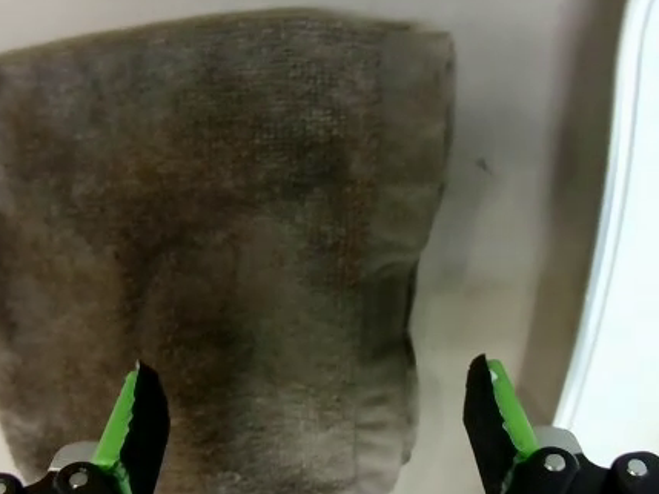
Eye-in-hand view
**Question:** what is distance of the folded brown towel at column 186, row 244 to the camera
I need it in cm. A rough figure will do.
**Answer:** 15cm

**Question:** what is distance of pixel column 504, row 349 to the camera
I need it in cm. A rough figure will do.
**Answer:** 19cm

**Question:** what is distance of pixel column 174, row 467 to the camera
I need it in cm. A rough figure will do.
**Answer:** 17cm

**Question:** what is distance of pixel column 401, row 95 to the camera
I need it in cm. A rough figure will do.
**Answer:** 13cm

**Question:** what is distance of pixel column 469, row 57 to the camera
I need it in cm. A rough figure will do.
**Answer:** 15cm

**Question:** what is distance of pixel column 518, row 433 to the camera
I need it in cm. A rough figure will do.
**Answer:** 10cm

